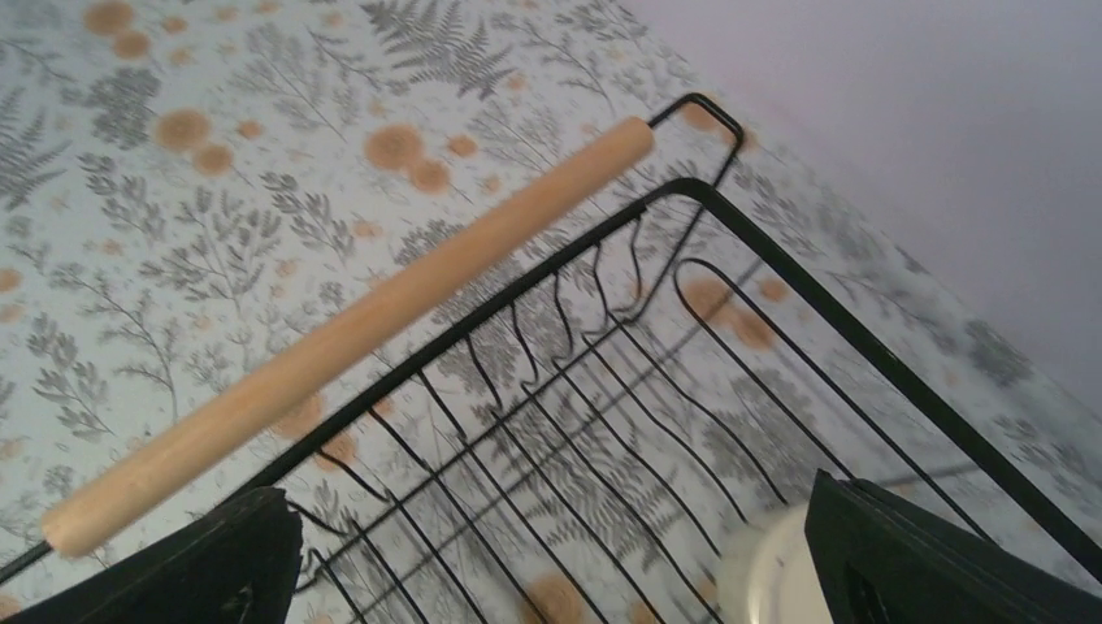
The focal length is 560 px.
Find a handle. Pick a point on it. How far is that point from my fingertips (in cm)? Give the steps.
Where the fingertips would meet: pixel (564, 515), depth ≈ 9.5 cm
Handle: pixel (147, 477), depth ≈ 17.1 cm
Ahead = object depth - fingertip depth = 17.1 - 9.5 = 7.6 cm
Right of the fingertips ≈ -12.8 cm
Down from the fingertips ≈ 1.6 cm
Total distance = √(ahead² + right² + down²) = √(7.6² + (-12.8)² + 1.6²) = 15.0 cm
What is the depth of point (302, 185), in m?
0.439
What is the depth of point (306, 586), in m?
0.335
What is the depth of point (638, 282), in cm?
42.6
